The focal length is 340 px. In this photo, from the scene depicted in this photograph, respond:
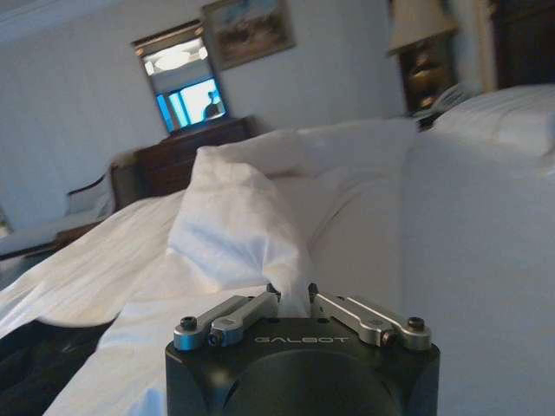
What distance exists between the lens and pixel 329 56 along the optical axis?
336.2 centimetres

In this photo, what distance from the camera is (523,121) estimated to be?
1.076m

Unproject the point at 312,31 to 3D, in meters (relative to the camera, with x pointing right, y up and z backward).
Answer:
(0.387, 1.752, -3.299)

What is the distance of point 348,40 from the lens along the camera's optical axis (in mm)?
3306

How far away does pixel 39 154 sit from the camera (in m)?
3.810

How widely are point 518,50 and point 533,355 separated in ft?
5.629

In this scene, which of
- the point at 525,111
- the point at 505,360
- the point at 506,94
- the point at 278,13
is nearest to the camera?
the point at 505,360

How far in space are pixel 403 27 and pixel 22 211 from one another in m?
4.424

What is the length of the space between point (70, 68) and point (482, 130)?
12.573ft

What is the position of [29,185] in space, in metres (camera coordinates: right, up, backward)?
(-2.844, 0.299, -3.928)

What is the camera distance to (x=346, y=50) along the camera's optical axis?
3338mm

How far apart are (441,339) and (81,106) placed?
4112mm

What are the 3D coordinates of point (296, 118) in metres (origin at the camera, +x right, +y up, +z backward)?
(0.242, 0.970, -3.563)

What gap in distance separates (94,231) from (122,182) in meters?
1.880

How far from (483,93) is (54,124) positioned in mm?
4029

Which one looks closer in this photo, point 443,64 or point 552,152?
point 552,152

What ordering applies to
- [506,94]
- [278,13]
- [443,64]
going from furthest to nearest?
[278,13]
[443,64]
[506,94]

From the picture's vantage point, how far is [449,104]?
1.911 m

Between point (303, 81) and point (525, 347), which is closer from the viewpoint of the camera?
point (525, 347)

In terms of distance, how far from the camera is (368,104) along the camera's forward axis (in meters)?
3.482

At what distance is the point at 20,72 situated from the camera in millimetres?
3535

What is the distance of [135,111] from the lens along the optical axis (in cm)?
361.0

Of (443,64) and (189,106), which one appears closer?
(443,64)
